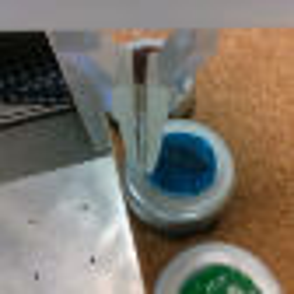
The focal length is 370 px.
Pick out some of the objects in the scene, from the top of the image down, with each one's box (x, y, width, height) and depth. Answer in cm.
black keyboard: [0, 32, 74, 73], 172.3 cm
metal cup with blue contents: [122, 119, 112, 119], 20.6 cm
metal plate: [0, 158, 144, 136], 68.1 cm
metal cup with green contents: [154, 242, 130, 52], 18.7 cm

